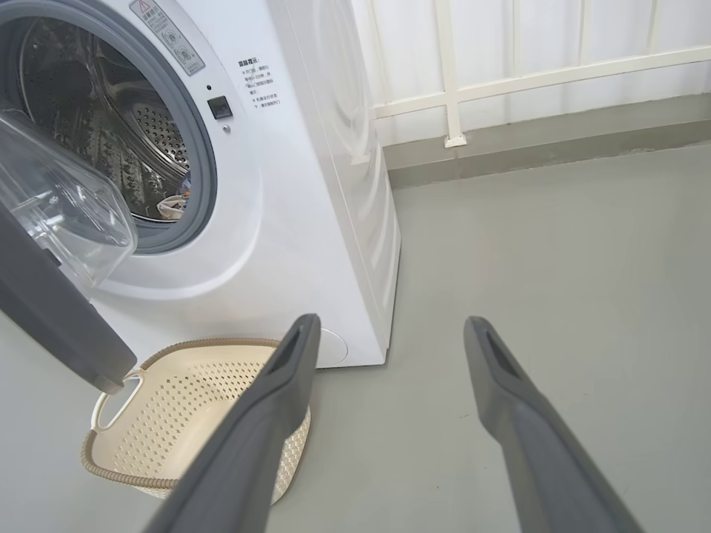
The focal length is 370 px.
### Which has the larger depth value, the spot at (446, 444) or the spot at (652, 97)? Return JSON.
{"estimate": "spot at (652, 97)"}

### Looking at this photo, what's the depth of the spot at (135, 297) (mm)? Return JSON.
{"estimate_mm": 585}

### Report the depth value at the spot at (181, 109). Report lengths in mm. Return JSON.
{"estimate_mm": 406}

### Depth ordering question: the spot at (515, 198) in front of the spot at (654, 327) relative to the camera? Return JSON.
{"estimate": false}

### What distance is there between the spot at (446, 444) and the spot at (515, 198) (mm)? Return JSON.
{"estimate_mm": 727}

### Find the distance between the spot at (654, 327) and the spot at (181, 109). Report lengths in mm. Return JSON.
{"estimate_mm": 709}

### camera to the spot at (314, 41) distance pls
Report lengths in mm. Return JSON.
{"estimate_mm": 419}

